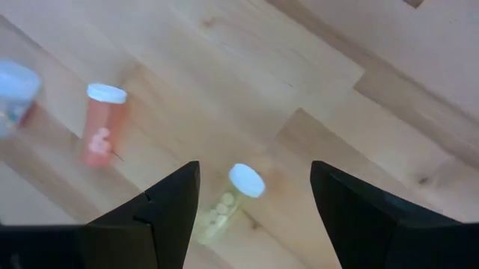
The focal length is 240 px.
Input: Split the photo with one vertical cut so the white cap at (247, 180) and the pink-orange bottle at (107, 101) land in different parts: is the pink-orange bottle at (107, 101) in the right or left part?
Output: Left.
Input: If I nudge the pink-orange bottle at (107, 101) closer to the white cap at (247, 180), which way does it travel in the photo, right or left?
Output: Right.
